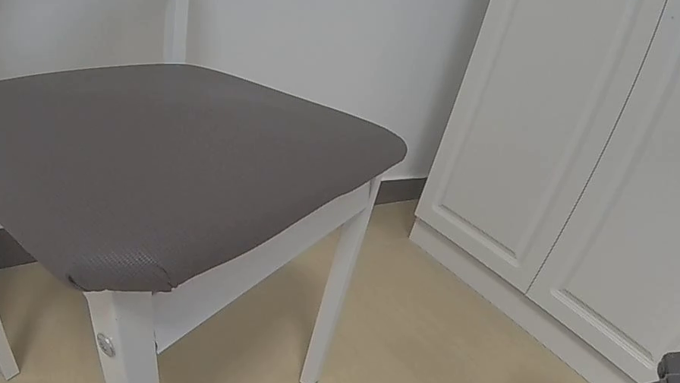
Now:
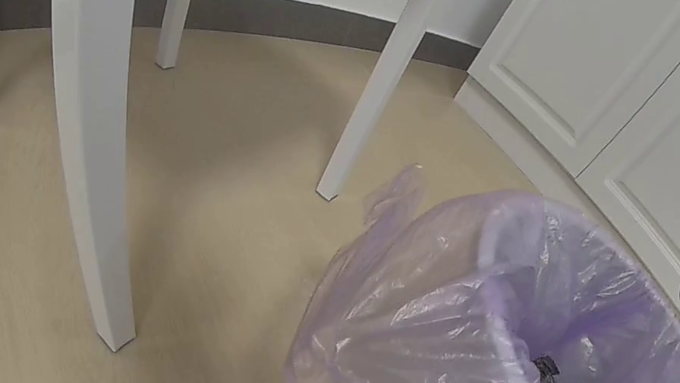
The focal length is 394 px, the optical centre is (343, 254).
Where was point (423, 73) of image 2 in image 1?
[381, 220]
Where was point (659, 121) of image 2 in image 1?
[584, 231]
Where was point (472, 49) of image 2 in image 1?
[418, 183]
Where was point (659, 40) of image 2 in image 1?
[569, 160]
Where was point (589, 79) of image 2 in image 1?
[517, 206]
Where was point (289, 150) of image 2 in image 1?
[272, 348]
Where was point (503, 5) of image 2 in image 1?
[436, 136]
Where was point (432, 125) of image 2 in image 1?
[391, 277]
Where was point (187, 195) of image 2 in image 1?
out of view
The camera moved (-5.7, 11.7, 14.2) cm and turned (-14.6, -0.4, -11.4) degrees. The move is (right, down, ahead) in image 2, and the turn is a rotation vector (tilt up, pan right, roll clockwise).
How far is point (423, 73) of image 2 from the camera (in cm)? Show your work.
Match in image 1: (381, 220)
Lens distortion: too large to triangulate
Depth ≈ 104.8 cm
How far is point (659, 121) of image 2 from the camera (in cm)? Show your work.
Match in image 1: (584, 231)
Lens distortion: too large to triangulate
Depth ≈ 61.3 cm
